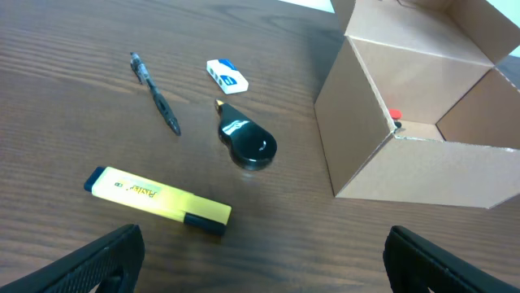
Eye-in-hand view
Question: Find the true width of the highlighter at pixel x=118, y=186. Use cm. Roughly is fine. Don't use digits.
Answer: two centimetres

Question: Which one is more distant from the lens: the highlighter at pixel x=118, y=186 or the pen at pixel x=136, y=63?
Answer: the pen

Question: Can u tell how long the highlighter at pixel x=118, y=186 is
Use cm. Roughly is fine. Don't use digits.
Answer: eleven centimetres

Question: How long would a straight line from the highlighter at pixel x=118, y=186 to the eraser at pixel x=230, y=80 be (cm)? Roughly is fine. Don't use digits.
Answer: seventeen centimetres

